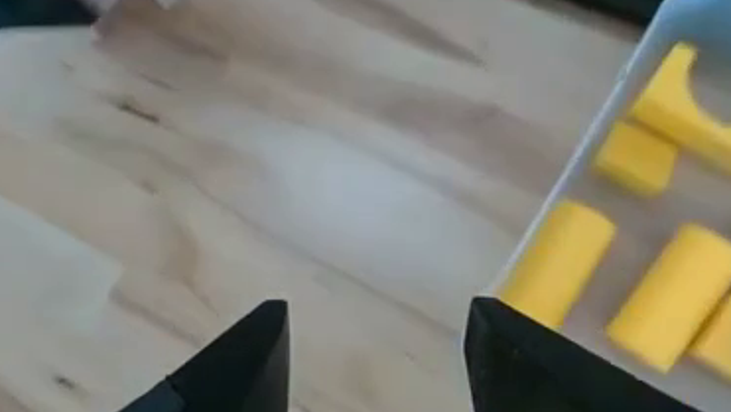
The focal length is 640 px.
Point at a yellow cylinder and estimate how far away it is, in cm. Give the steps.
Position in the image: (694, 271)
Opposite edges: (635, 354), (719, 237)
Size in pixels = √((719 - 635)² + (354 - 237)²) = 144 px
Real size ≈ 6.0 cm
Depth = focal length · real size / size in pixels = 640 · 6.0 / 144 = 26.7 cm
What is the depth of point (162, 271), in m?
0.351
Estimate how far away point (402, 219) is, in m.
0.327
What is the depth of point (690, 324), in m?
0.265
